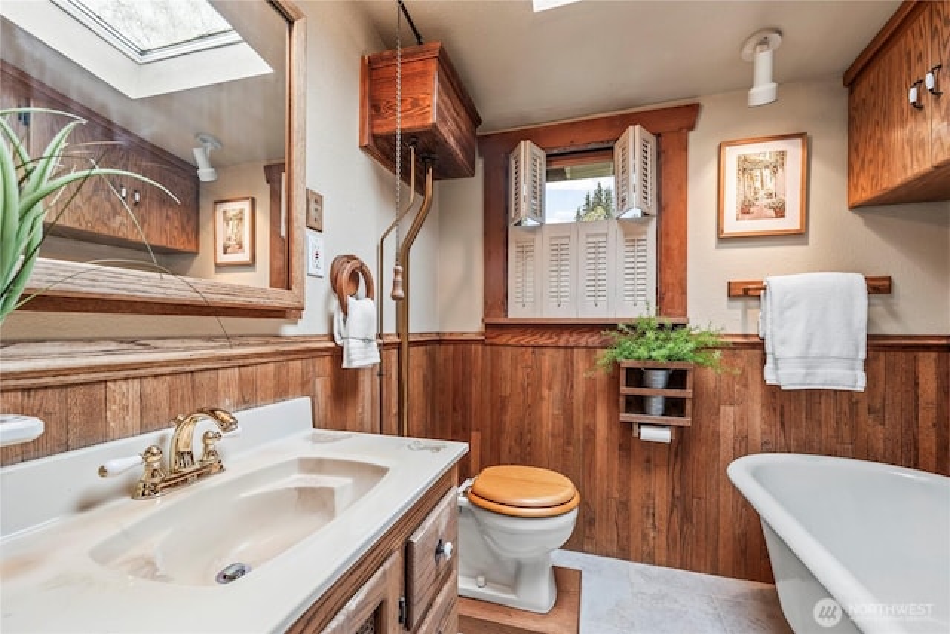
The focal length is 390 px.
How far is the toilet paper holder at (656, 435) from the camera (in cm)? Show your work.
Opposite edges: (633, 432), (674, 435)
Real span: about 17.9 cm
Span in pixels = sqrt((674 - 633)^2 + (435 - 432)^2) = 41 px
Distance = focal length * real span / span in pixels = 390 * 17.9 / 41 = 170.3 cm
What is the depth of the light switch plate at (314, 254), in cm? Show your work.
Opposite edges: (315, 232), (316, 277)
Real span: about 13.1 cm
Span in pixels = sqrt((316 - 315)^2 + (277 - 232)^2) = 45 px
Distance = focal length * real span / span in pixels = 390 * 13.1 / 45 = 113.5 cm
